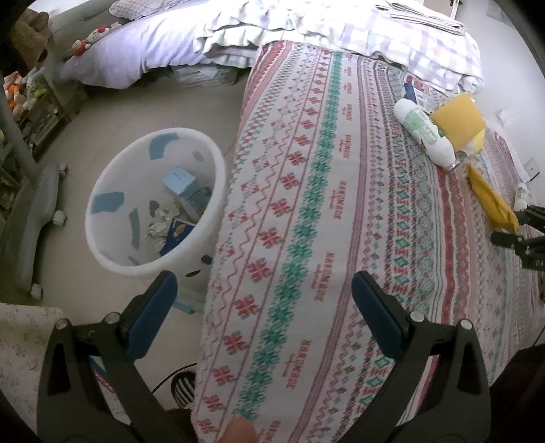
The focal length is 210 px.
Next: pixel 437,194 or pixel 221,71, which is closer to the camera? pixel 437,194
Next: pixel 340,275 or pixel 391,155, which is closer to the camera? pixel 340,275
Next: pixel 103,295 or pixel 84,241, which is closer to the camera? pixel 103,295
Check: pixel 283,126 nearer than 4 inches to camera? no
